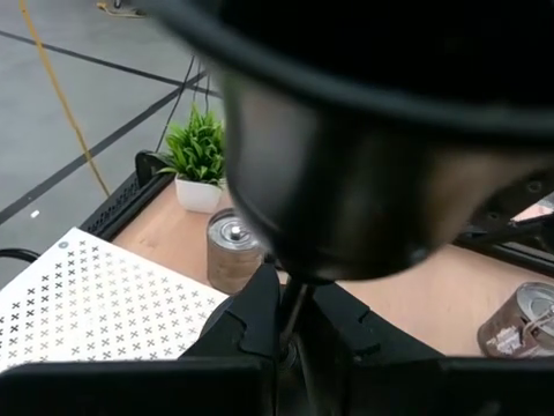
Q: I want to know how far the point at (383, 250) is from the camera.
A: 65 mm
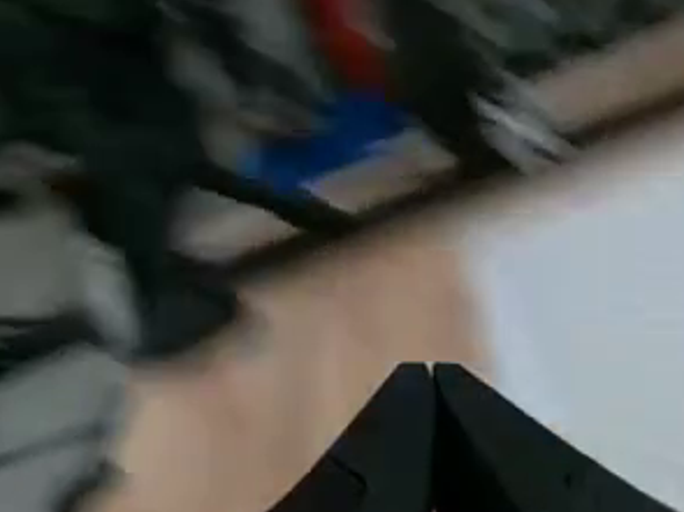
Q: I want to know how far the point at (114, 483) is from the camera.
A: 584 mm
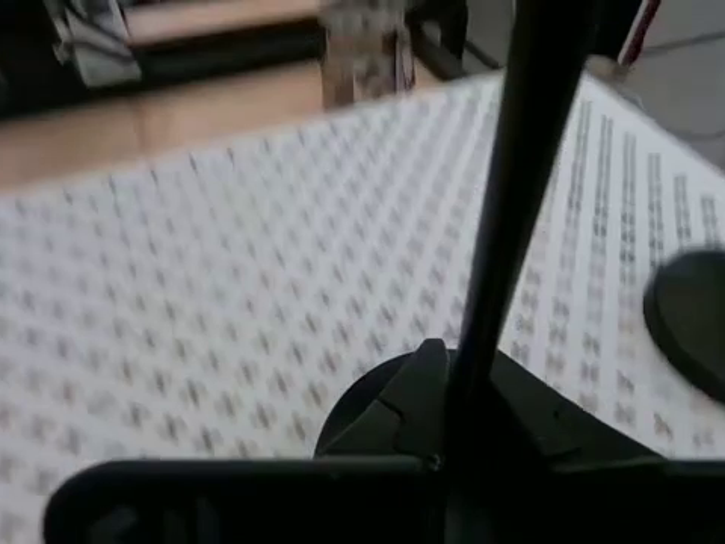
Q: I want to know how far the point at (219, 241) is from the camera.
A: 185 mm
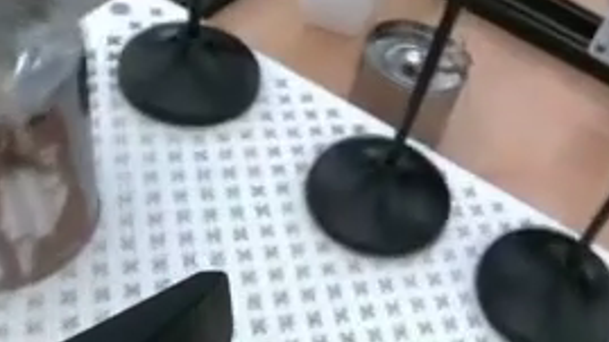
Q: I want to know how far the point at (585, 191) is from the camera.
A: 556 mm
